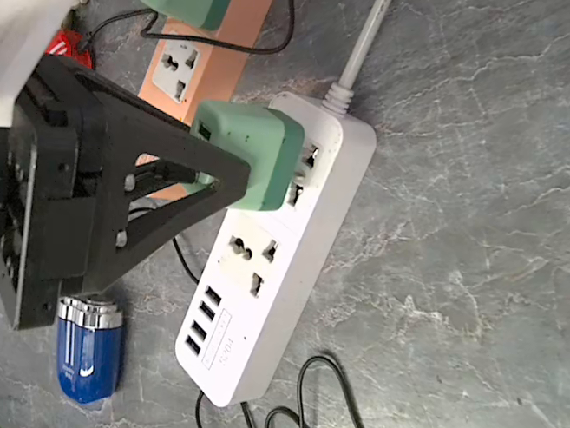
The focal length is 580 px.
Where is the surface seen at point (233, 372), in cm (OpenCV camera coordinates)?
(-3.0, 7.7, 31.5)

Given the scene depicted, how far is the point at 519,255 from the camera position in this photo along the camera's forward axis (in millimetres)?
264

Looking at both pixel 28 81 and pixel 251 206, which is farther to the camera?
pixel 251 206

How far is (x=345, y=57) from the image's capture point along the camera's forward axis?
31.4 centimetres

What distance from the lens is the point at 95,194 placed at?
175 millimetres

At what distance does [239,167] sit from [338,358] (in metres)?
0.12

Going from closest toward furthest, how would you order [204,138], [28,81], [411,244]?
1. [28,81]
2. [204,138]
3. [411,244]

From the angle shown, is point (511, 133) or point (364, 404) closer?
point (511, 133)

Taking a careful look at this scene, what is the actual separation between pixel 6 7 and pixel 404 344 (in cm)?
22.1

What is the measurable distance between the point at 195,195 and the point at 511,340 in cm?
14.3

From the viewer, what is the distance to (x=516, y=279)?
264 millimetres

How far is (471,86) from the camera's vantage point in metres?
0.28

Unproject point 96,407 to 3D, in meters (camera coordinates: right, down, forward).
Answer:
(-0.145, 0.136, 0.435)

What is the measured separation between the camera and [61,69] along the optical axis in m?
0.19

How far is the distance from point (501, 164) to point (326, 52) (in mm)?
106

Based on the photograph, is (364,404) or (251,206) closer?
(251,206)

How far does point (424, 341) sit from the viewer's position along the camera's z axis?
0.942ft

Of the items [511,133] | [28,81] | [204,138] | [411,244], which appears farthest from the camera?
[411,244]

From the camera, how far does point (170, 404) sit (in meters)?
0.39

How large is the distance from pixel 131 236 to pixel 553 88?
17.9 centimetres

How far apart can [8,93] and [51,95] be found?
0.051 feet

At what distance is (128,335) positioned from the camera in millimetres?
414

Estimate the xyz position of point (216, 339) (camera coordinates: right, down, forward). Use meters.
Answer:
(-0.040, 0.063, 0.323)
